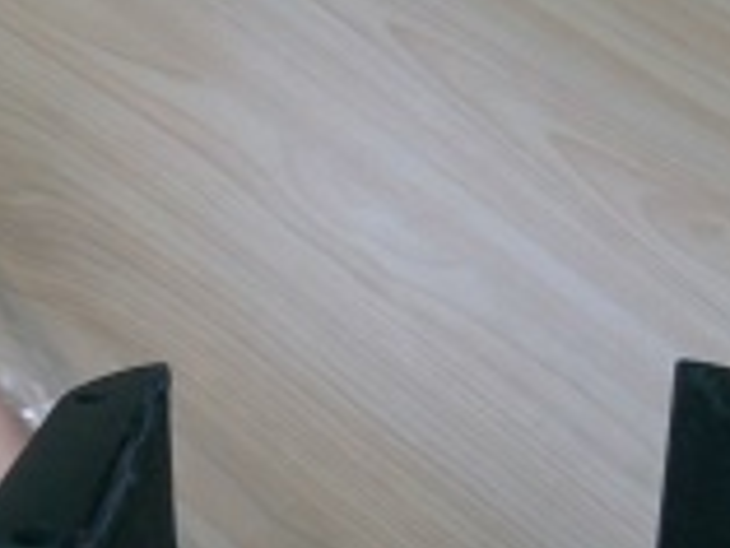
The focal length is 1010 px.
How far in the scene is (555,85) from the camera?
1.194ft

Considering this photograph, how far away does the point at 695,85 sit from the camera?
360 mm

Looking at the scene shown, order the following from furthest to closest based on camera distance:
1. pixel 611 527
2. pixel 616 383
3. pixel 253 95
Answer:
pixel 253 95 > pixel 616 383 > pixel 611 527

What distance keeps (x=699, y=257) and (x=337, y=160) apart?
12.5 cm

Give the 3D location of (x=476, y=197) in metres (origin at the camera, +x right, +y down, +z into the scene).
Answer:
(0.037, -0.025, 0.345)

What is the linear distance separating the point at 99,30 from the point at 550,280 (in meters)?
0.20

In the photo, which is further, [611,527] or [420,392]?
[420,392]

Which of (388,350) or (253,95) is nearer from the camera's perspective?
(388,350)

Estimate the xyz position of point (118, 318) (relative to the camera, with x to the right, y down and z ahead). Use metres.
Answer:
(-0.082, 0.015, 0.333)

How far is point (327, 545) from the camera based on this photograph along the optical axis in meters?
0.29

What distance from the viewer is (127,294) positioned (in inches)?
13.28

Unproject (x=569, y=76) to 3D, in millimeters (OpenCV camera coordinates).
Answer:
(72, -69, 366)

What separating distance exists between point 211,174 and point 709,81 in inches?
6.90

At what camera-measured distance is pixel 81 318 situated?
1.096 feet

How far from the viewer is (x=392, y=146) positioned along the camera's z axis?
35.7cm

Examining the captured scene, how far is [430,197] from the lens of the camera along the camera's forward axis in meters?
0.35

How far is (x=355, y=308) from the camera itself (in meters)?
0.33

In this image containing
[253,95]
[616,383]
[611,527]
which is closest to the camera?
[611,527]

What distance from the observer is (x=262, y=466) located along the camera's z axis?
0.31 metres

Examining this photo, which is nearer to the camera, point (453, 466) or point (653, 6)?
point (453, 466)

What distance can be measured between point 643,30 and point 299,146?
5.11 inches

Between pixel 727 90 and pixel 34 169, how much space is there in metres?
0.24

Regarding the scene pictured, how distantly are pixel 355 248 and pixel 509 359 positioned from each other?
0.06 metres
